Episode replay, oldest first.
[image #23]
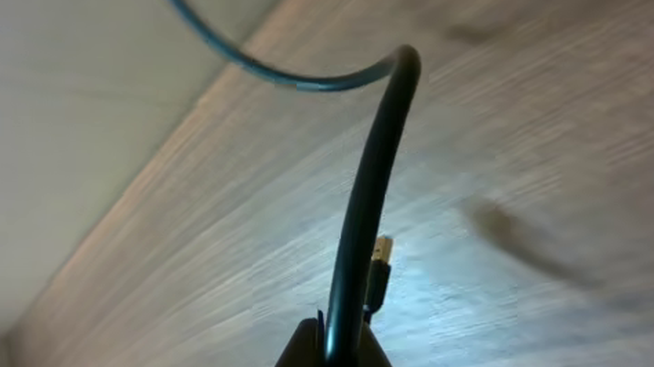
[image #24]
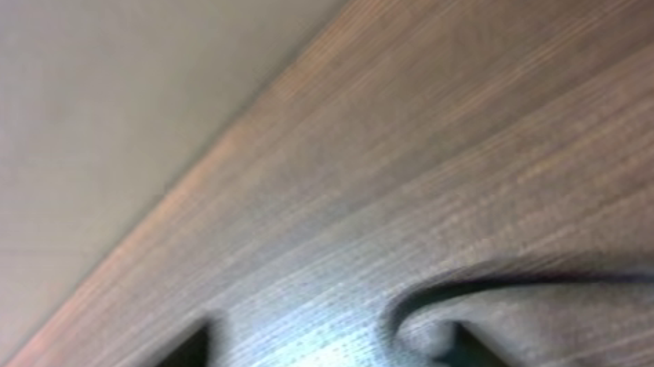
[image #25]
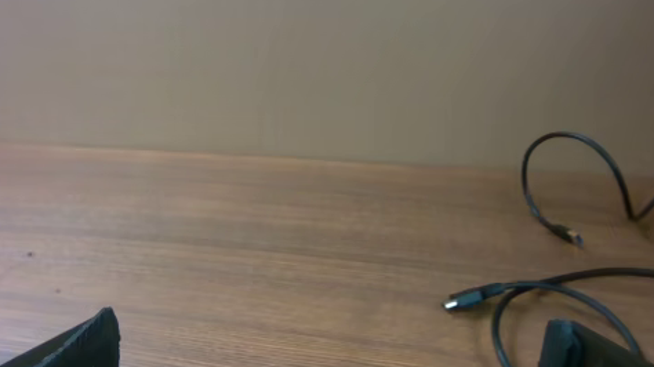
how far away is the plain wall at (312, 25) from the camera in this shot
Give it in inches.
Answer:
22.5 inches.
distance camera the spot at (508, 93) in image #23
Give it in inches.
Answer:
7.3 inches.
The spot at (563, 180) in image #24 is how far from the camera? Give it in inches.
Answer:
7.1 inches.
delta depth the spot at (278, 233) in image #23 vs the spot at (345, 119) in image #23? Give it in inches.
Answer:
1.7 inches.
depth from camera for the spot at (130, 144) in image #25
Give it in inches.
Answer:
27.7 inches.
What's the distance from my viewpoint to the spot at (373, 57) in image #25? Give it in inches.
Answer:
22.7 inches.
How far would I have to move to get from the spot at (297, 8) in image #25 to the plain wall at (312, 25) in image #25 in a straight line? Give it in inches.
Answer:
1.1 inches.
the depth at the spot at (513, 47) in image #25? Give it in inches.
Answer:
21.2 inches.
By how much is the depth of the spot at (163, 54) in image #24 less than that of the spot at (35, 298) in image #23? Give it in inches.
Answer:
17.4 inches.
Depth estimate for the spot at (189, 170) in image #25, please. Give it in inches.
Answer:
24.8 inches.
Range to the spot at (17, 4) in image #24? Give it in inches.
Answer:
8.3 inches.
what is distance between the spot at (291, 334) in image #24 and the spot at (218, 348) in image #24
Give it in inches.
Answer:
7.3 inches.
